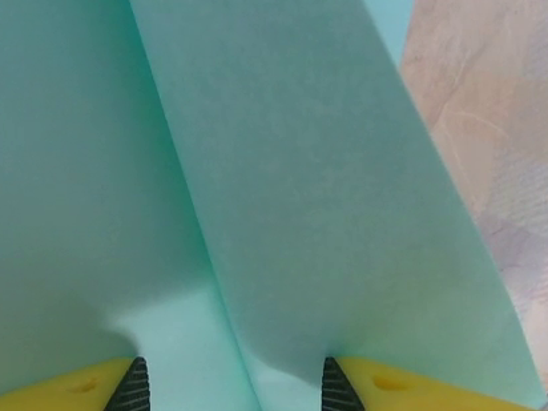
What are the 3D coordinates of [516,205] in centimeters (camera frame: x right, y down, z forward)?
(10.1, 0.0, 22.6)

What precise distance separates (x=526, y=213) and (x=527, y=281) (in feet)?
0.214

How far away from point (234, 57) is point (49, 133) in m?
0.026

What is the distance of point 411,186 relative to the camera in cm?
8.2

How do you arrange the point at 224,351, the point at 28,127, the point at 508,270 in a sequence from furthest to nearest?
the point at 508,270 > the point at 224,351 > the point at 28,127

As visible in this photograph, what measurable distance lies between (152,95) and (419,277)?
0.051 m

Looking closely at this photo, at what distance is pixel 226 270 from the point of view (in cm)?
8.9

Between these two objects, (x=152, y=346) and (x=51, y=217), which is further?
(x=152, y=346)

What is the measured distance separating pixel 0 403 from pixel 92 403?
13 mm

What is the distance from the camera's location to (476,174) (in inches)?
7.09

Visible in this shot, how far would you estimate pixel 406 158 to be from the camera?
0.080 m

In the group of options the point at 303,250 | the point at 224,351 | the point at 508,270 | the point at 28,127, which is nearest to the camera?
the point at 28,127

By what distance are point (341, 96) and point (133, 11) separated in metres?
0.031

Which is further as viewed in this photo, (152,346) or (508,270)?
(508,270)

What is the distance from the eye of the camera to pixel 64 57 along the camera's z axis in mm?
62

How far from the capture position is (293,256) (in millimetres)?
85

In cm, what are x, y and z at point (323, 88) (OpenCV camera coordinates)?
(0.7, -1.6, 7.3)

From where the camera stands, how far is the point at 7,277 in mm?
67

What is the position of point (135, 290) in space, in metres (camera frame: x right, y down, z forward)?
(-0.023, 0.014, 0.085)

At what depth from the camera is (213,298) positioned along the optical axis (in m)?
0.101

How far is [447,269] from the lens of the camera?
88 mm

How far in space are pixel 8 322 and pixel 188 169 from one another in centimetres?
3.4

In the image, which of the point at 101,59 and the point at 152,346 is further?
the point at 152,346
